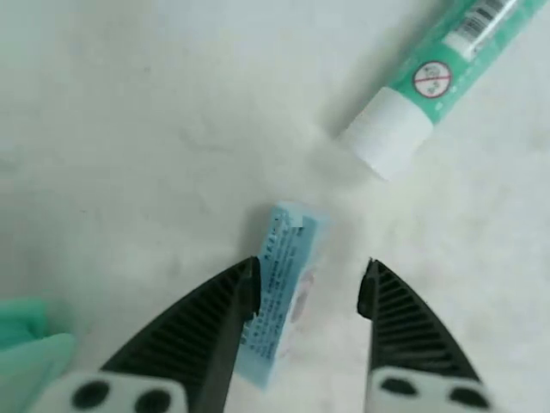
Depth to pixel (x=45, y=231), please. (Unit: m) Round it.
0.14 m
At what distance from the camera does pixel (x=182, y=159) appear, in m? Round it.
0.14 m
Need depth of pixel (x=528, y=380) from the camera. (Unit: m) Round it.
0.15 m
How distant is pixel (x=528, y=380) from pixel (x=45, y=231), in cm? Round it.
19 cm
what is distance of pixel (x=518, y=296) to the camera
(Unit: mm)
142 mm
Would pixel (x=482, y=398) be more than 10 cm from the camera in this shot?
no
